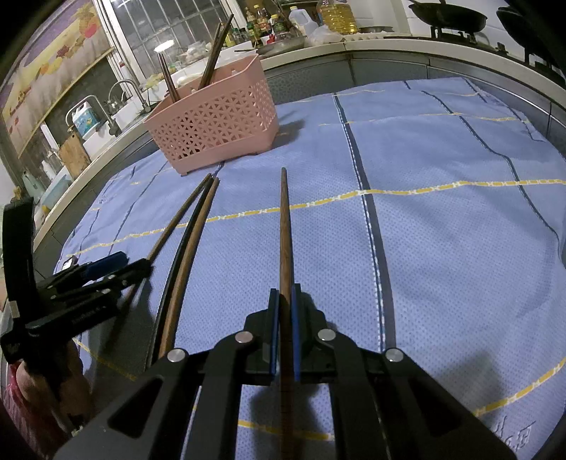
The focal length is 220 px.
Question: From where the camera stands, is point (119, 138) or point (251, 243) closer?
Answer: Point (251, 243).

Question: Give me the direct distance from point (119, 138) to the chopstick seen at (284, 226). Round it.
Answer: 30 in.

Question: How far is the chopstick seen at (284, 226) from me, looking through this camera? Round it.
Answer: 6 in.

Question: What's farther from the viewpoint: point (245, 262) or point (395, 274)?
Answer: Point (245, 262).

Question: Depth reading at point (241, 190)? Round it.
Answer: 8 in.

Question: Under 2.7 in from the camera, point (204, 347)? True or false?
Answer: False.

Question: What distance is point (164, 180) from the camera at? Round it.
Answer: 12 in.

